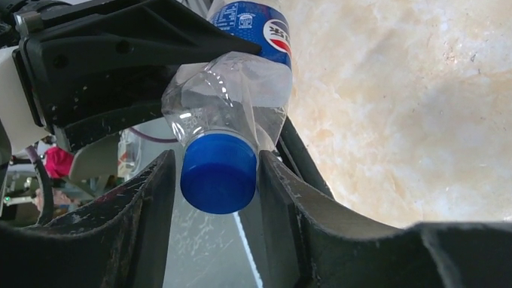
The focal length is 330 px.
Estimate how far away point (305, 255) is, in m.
0.065
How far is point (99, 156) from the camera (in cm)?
209.7
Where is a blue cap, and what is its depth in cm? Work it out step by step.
Pixel: (220, 157)
Endpoints: (217, 213), (220, 134)
Size in the image = √((220 - 217)² + (213 - 134)²) = 79 px
True size ≈ 3.2 cm
Depth = focal length · true size / size in the image = 330 · 3.2 / 79 = 13.4 cm
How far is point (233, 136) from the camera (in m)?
0.136
